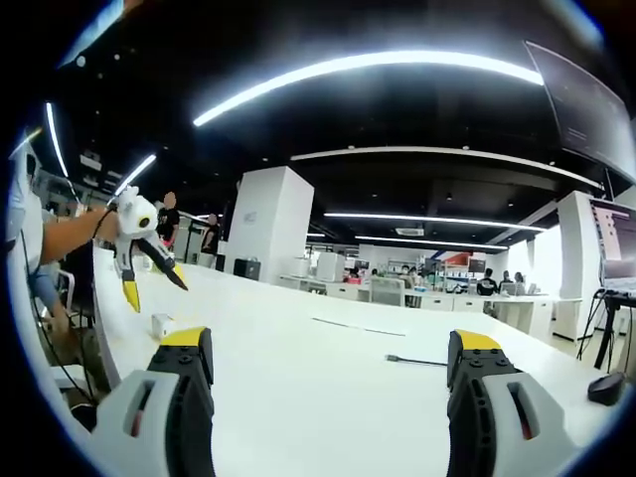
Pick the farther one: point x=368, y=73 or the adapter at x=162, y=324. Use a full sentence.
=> Between point x=368, y=73 and the adapter at x=162, y=324, the object deeper in the scene is point x=368, y=73.
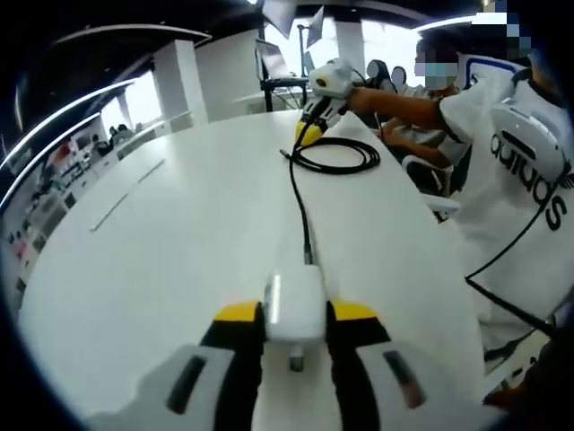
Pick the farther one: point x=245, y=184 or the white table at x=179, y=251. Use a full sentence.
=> Between point x=245, y=184 and the white table at x=179, y=251, the object deeper in the scene is point x=245, y=184.
